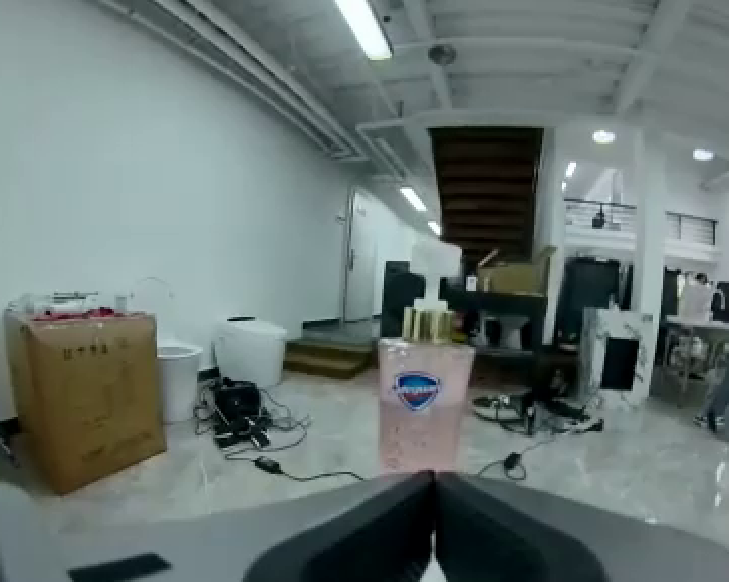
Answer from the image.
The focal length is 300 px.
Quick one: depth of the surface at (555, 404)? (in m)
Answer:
About 1.56 metres
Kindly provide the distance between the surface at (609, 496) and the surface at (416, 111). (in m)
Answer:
About 3.57 metres
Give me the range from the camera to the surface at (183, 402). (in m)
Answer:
About 1.62 metres
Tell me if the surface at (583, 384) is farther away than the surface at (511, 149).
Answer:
No
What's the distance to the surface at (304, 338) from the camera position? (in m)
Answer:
About 3.33 metres
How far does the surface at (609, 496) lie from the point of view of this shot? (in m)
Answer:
About 0.81 metres
